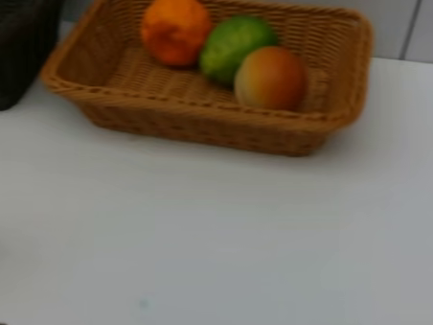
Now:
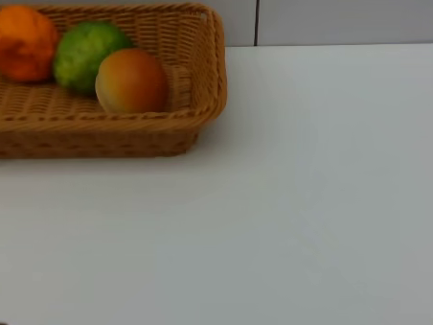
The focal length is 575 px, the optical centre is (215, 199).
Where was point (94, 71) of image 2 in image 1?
[237, 64]
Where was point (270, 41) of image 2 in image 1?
[420, 58]
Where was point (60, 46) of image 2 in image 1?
[211, 36]
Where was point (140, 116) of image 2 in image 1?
[273, 113]
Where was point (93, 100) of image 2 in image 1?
[229, 91]
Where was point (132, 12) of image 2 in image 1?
[284, 11]
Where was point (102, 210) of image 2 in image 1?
[219, 198]
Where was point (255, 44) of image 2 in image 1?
[404, 58]
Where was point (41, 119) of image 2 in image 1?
[180, 102]
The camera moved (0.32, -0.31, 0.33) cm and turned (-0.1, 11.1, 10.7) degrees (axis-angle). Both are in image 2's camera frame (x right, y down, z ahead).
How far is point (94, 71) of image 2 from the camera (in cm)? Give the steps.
In image 1: (237, 64)
Lens distortion: small
Corrected for the turn = (237, 64) rotated by (0.1, -11.1, -10.7) degrees = (99, 70)
Parallax in x = 99 − 94 = 5 px, too small to triangulate
Estimated depth ≈ 56.0 cm
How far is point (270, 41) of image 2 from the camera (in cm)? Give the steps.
In image 1: (420, 58)
Lens distortion: small
Corrected for the turn = (420, 58) rotated by (0.1, -11.1, -10.7) degrees = (274, 39)
Parallax in x = 274 − 270 = 4 px, too small to triangulate
Estimated depth ≈ 68.3 cm
